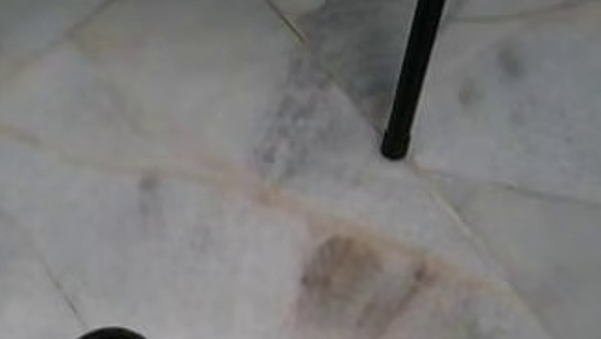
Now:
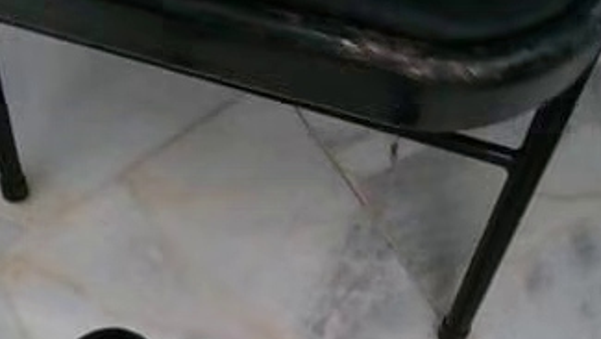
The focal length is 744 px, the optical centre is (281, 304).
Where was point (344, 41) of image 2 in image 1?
out of view
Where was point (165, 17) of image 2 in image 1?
out of view
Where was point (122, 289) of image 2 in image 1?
[78, 137]
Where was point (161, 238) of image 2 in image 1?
[112, 86]
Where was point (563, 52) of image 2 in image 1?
out of view
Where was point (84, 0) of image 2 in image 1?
out of view
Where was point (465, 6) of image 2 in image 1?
out of view
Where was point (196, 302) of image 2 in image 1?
[150, 143]
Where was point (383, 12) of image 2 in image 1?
out of view
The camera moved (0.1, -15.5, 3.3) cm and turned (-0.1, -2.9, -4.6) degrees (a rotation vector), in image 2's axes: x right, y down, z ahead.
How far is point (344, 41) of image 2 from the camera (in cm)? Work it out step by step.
Same point in image 1: out of view, so can't triangulate
Estimated depth ~ 22.9 cm
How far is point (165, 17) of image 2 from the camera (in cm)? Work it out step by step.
Same point in image 1: out of view, so can't triangulate
Estimated depth ~ 24.2 cm
